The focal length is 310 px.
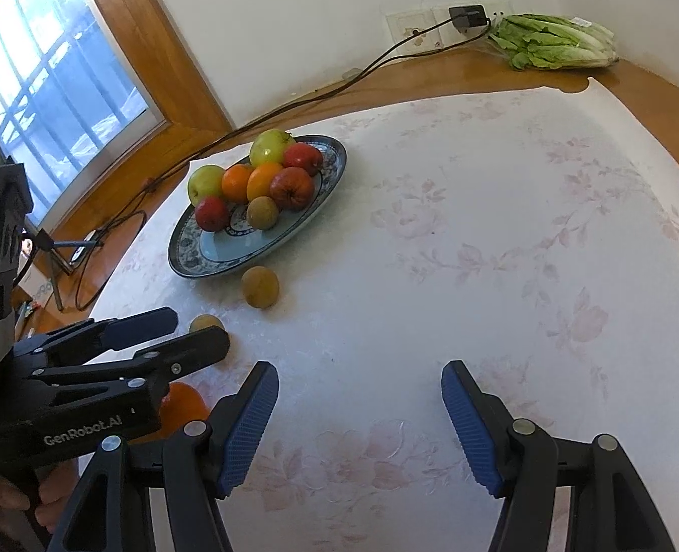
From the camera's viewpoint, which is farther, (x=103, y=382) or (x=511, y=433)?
(x=103, y=382)

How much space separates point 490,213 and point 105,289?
41.9 centimetres

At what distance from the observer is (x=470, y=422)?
3.10 inches

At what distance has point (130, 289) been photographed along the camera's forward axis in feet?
0.913

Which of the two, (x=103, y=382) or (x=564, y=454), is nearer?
(x=564, y=454)

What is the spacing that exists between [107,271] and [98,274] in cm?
4.7

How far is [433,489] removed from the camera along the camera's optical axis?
0.094 m

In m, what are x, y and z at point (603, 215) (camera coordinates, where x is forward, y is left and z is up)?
(0.128, -0.151, 0.037)

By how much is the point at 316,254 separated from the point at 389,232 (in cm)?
4.8

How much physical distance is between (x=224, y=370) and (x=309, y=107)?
407 millimetres

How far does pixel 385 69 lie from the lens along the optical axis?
0.445 meters

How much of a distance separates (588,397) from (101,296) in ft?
1.511

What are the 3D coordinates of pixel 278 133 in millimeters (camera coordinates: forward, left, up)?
(247, 54, 123)

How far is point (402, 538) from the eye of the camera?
8.5cm

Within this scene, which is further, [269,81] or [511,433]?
[269,81]

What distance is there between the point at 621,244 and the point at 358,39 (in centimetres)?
51.9

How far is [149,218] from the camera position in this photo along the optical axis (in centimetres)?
41.4

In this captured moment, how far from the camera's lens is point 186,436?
66 millimetres

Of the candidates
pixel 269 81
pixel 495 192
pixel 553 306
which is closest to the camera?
pixel 553 306

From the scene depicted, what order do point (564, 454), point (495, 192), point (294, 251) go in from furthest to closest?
point (294, 251), point (495, 192), point (564, 454)

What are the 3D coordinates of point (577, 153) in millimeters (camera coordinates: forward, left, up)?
(164, -172, 93)

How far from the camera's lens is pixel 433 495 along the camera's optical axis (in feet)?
0.304

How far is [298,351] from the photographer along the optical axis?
0.517 ft
